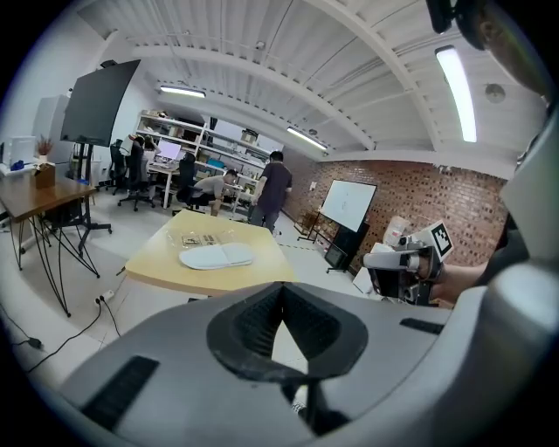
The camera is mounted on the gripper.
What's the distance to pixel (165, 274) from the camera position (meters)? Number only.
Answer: 0.290
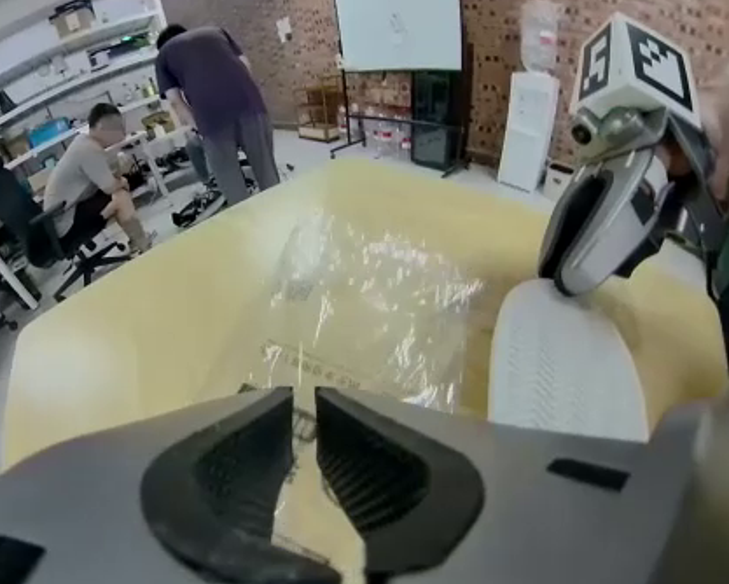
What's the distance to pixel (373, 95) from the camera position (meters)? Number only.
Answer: 2.133
